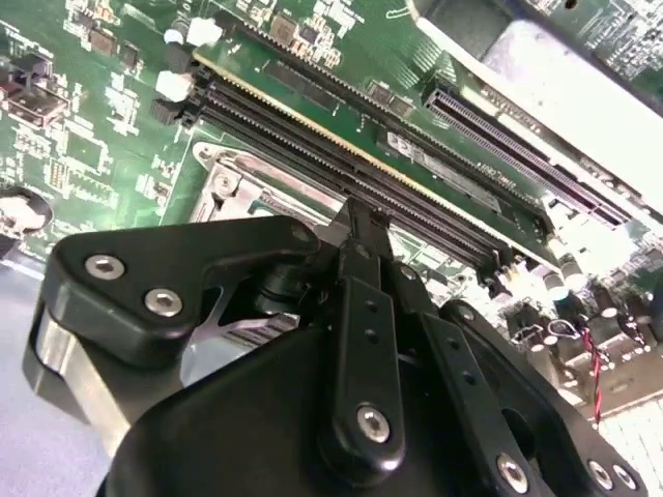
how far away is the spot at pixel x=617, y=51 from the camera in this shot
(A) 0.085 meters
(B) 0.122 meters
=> (B) 0.122 meters
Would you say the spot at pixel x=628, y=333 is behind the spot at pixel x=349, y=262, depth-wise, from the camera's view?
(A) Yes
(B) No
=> (A) Yes
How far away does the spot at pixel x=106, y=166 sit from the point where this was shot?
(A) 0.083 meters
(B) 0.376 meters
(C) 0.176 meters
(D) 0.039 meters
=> (C) 0.176 meters
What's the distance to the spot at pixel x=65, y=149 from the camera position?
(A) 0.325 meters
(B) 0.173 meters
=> (B) 0.173 meters
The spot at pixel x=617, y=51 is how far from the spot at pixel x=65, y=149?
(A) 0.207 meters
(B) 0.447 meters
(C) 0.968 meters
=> (A) 0.207 meters
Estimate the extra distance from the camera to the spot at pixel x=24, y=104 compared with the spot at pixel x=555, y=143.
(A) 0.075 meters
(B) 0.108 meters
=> (A) 0.075 meters
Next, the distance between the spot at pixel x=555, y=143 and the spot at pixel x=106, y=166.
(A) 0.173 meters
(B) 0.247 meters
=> (A) 0.173 meters
